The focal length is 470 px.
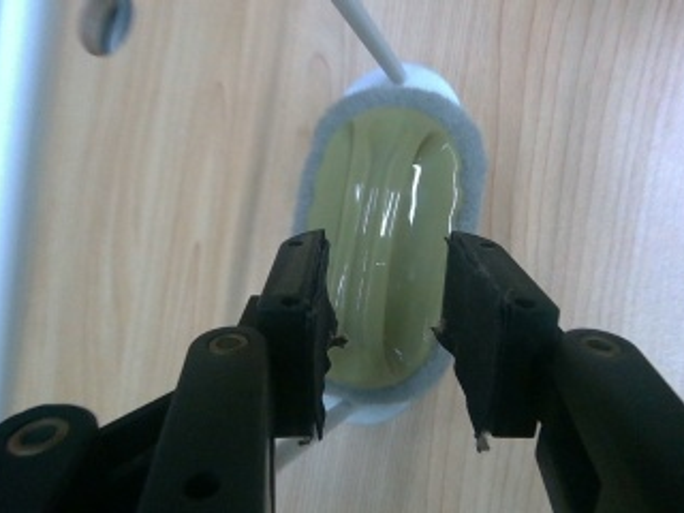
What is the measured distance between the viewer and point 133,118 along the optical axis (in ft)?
0.995

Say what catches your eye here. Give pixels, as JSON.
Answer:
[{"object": "dish", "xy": [387, 193]}]

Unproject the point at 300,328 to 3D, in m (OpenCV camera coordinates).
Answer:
(-0.007, 0.012, 0.076)

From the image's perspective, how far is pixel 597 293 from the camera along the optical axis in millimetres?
205

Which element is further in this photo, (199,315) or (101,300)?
(101,300)

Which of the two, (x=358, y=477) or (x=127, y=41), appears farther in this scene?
(x=127, y=41)

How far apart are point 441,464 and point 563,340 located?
18.0 centimetres

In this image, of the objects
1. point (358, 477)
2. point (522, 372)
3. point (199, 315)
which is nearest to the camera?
point (522, 372)

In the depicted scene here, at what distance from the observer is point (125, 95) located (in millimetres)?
306

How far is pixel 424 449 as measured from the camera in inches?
9.14

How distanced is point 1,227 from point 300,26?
0.269 m

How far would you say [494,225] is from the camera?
0.727ft

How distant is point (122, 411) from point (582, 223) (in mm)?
293

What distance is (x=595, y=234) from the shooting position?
0.206 m

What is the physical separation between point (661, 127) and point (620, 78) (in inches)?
1.10

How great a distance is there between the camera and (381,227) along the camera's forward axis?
0.185m

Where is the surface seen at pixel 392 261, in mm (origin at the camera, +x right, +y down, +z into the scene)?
(20, 2, 184)

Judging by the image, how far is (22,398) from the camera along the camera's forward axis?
33.5 cm
